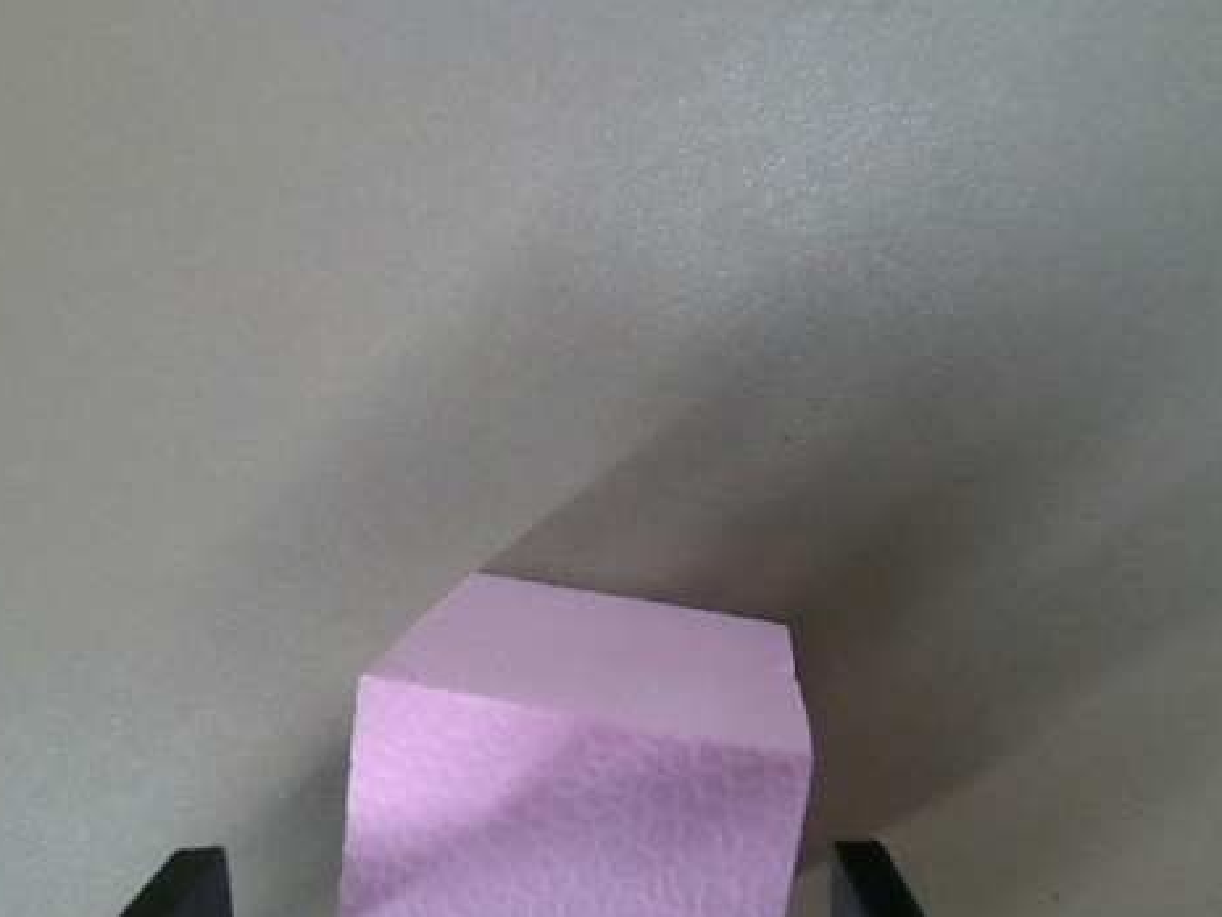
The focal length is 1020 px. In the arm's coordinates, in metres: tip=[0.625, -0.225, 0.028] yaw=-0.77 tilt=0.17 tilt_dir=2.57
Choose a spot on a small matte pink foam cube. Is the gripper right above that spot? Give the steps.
Small matte pink foam cube: at (580, 765)
Spot straight below the gripper: (534, 857)
Gap right in the image ≈ 0.011 m
Gap up in the image ≈ 0.026 m
Image right, in the arm's axes = (cos(yaw), sin(yaw)) = (cos(-0.77), sin(-0.77)) = (0.718, -0.696)
Image up, in the arm's axes = (-sin(yaw), cos(yaw)) = (0.696, 0.718)
Move = gap right × image right + gap up × image up = 0.011 × (0.718, -0.696) + 0.026 × (0.696, 0.718) = (0.026, 0.011) m
Target = tip + move = (0.625, -0.225) + (0.026, 0.011) = (0.651, -0.214) m
Length of the move = √(0.026² + 0.011²) = 0.028 m
Lined up (within 0.02 m)? 0.028 ≥ 0.02, so no
